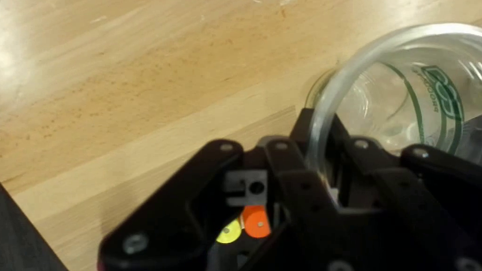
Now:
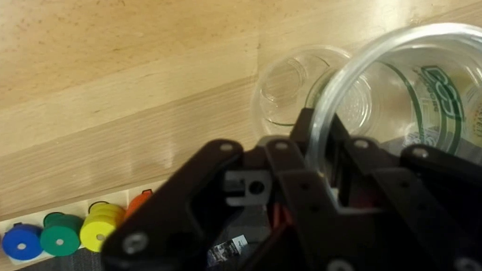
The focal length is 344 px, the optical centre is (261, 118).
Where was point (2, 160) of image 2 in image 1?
[143, 177]
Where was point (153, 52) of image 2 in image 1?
[254, 77]
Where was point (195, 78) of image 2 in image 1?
[288, 94]
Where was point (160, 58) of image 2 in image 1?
[260, 82]
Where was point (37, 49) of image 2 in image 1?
[167, 86]
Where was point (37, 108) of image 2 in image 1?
[168, 133]
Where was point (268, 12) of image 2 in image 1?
[344, 33]
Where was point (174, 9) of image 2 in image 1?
[269, 41]
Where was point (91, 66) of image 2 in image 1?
[208, 95]
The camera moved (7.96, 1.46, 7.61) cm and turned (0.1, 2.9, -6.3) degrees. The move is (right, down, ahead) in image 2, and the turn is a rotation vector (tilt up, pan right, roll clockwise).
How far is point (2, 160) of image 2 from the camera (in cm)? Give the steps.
Same point in image 1: (143, 177)
Lens distortion: small
Without the rotation = (143, 177) rotated by (-0.1, -2.9, 6.3) degrees = (117, 164)
Parallax in x = 117 - 2 = 115 px
Pixels from centre = 117 - 261 = -144 px
Depth = (focal length * move right - pixels from centre * move ahead) / parallax = (344 * 7.96 - (-144) * 7.61) / 115 = (2738.24 - (-1095.84)) / 115 = 3834.08 / 115 = 33.3 cm
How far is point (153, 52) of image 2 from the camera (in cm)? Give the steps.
Same point in image 1: (254, 77)
Lens distortion: small
Without the rotation = (254, 77) rotated by (-0.1, -2.9, 6.3) degrees = (241, 76)
Parallax in x = 241 - 153 = 88 px
Pixels from centre = 241 - 261 = -20 px
Depth = (focal length * move right - pixels from centre * move ahead) / parallax = (344 * 7.96 - (-20) * 7.61) / 88 = (2738.24 - (-152.2)) / 88 = 2890.44 / 88 = 32.8 cm
